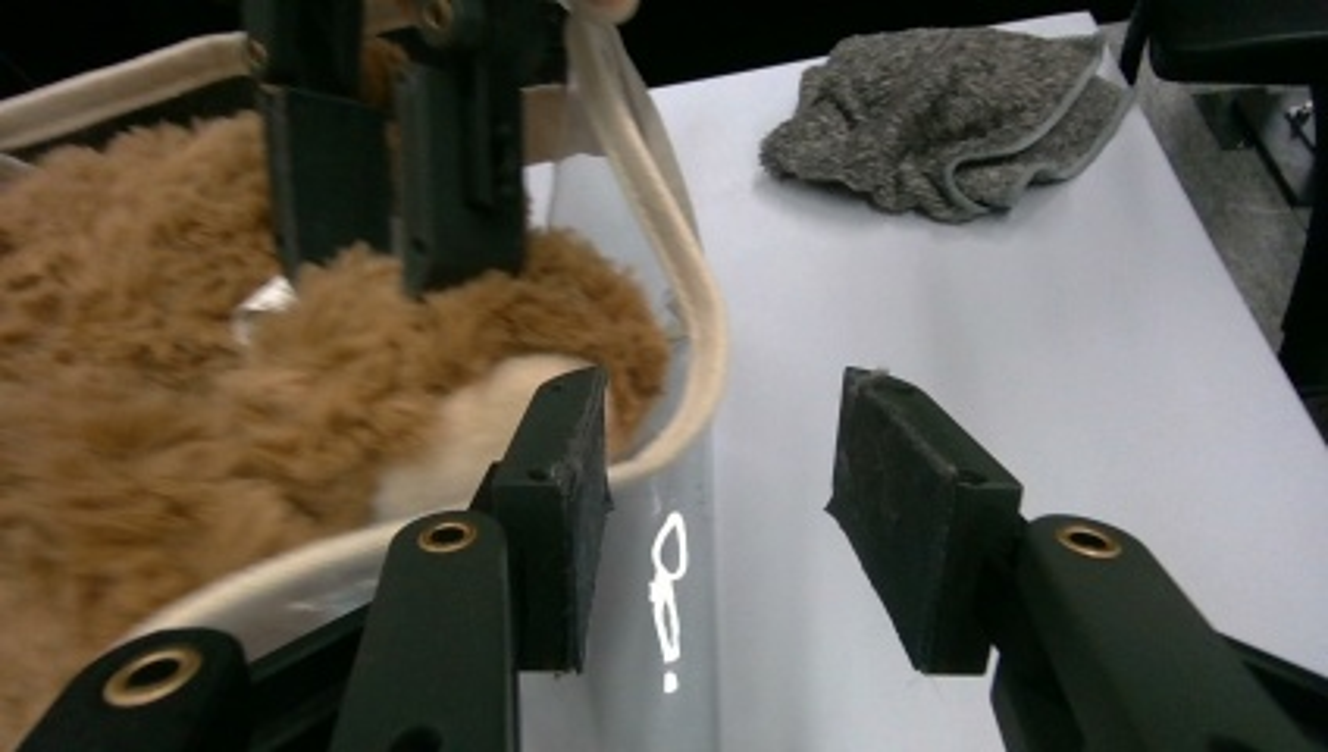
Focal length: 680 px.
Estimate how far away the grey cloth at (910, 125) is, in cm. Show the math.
Actual size ≈ 17.6 cm
Opposite edges: (778, 125), (1116, 125)
Size in pixels = 1116 − 778 = 338 px
Depth = focal length × actual size ÷ size in pixels = 680 × 17.6 ÷ 338 = 35.4 cm
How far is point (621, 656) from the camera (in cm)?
25.7
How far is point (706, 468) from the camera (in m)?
0.30
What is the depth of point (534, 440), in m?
0.08
